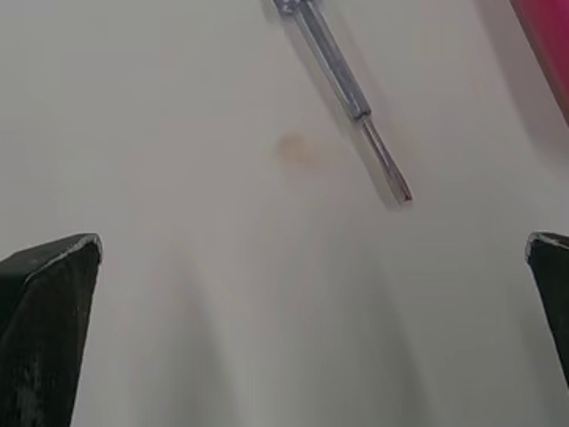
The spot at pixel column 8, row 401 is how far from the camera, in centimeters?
Around 6.5 cm
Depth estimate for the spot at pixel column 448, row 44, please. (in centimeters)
Around 16.5 cm
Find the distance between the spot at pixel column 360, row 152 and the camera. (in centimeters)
Around 15.7 cm
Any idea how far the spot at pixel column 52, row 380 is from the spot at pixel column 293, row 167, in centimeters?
Around 9.2 cm
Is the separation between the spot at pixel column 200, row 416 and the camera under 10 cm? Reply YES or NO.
NO
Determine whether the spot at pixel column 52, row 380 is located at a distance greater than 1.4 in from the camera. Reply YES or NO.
YES
